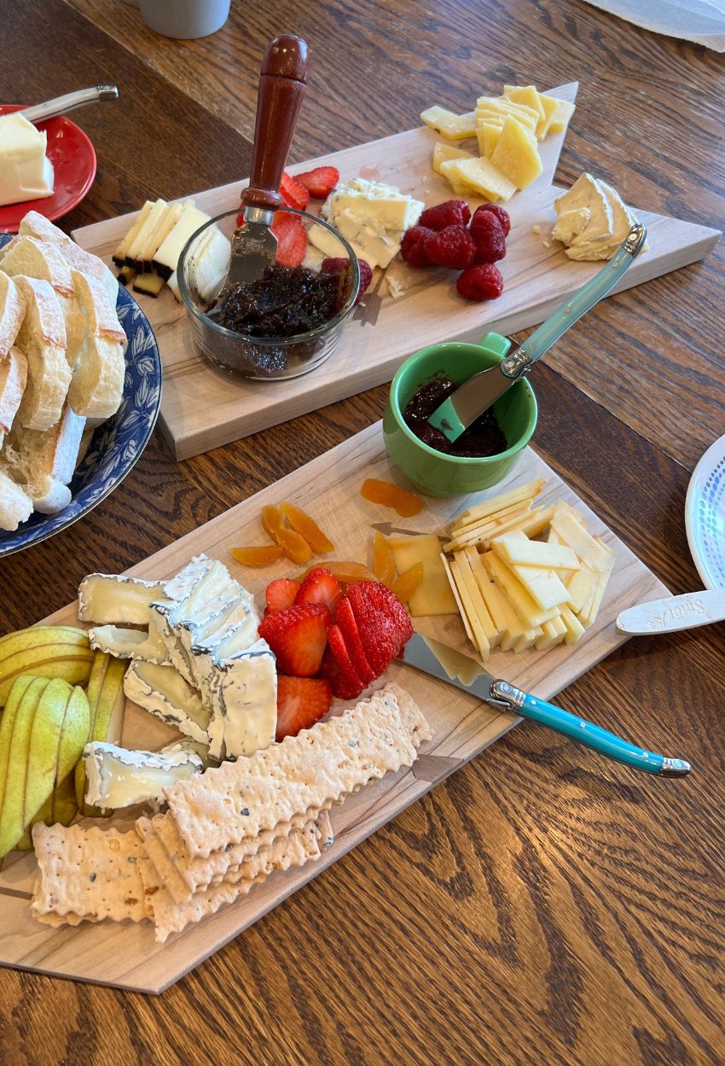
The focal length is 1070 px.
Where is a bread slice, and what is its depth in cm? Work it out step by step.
Pixel: (43, 355)
Edge pixels: (39, 280), (45, 429)
Size in pixels = sqrt((45 - 39)**2 + (429 - 280)**2) = 149 px
Physical size ~ 7.3 cm
Distance = focal length * physical size / size in pixels = 1070 * 7.3 / 149 = 52.4 cm
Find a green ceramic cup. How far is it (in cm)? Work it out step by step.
Pixel: (443, 465)
Edge pixels: (432, 495), (487, 335)
Size in pixels = sqrt((487 - 432)**2 + (495 - 335)**2) = 169 px
Physical size ~ 9.3 cm
Distance = focal length * physical size / size in pixels = 1070 * 9.3 / 169 = 58.9 cm
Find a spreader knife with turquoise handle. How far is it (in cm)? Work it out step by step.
Pixel: (537, 708)
Edge pixels: (405, 646), (682, 776)
Size in pixels = sqrt((682 - 405)**2 + (776 - 646)**2) = 306 px
Physical size ~ 15.2 cm
Distance = focal length * physical size / size in pixels = 1070 * 15.2 / 306 = 53.2 cm
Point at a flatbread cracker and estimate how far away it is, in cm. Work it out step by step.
Pixel: (297, 773)
Edge pixels: (177, 828), (422, 715)
Size in pixels = sqrt((422 - 177)**2 + (828 - 715)**2) = 270 px
Physical size ~ 12.4 cm
Distance = focal length * physical size / size in pixels = 1070 * 12.4 / 270 = 49.1 cm
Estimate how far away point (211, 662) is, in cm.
50.5
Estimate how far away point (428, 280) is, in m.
0.704
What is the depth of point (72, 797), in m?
0.498
